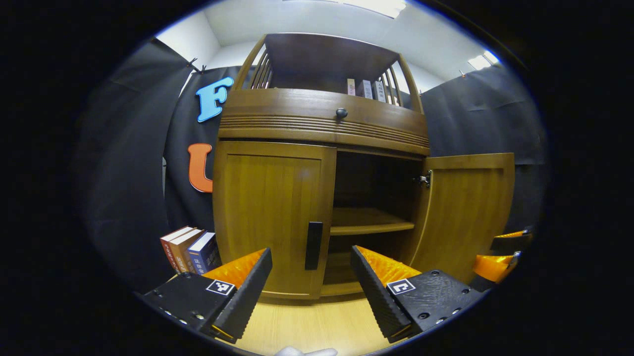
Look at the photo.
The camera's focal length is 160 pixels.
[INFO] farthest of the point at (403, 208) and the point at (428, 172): The point at (403, 208).
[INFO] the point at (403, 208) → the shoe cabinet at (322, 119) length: 387 millimeters.
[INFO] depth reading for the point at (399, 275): 81 millimeters.
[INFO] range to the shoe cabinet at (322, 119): 319 millimeters.
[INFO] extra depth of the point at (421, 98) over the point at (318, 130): 599 millimeters.
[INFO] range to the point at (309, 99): 317 millimeters.
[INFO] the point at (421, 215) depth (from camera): 349 millimeters.
